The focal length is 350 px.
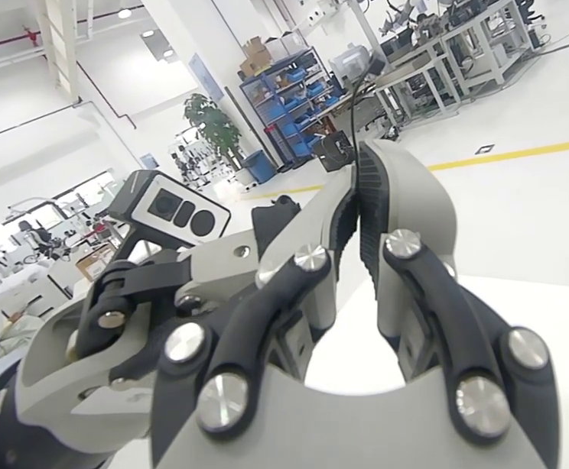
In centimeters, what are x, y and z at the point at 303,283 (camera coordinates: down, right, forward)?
(1.0, 0.5, 8.3)

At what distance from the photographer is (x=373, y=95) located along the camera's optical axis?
397.7 cm

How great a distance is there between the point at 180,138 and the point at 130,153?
98.6cm

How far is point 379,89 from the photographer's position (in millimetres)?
3714

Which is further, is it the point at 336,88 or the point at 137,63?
the point at 137,63

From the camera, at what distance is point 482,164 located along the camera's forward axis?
208.2 cm

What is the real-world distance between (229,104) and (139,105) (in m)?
2.563

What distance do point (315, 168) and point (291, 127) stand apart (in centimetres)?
77.7

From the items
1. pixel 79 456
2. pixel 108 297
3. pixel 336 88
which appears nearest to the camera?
pixel 108 297

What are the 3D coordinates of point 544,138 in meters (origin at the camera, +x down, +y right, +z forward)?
(-0.592, 1.657, 1.823)

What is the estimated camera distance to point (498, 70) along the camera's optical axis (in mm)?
2886

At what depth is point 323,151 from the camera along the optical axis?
392.4cm

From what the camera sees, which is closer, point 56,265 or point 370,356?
point 370,356

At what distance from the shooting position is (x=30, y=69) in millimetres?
6593

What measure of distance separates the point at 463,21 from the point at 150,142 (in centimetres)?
570.1

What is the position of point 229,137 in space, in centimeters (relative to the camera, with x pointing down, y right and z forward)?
(-153.8, -82.9, 538.4)

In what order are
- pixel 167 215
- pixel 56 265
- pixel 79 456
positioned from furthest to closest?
pixel 56 265
pixel 167 215
pixel 79 456

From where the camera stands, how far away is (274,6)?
6.046 metres

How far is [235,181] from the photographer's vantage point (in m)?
5.928

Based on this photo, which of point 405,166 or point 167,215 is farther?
point 167,215

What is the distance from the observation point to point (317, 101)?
4565 mm

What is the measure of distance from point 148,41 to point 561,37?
6725mm

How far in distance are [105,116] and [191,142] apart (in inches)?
65.27
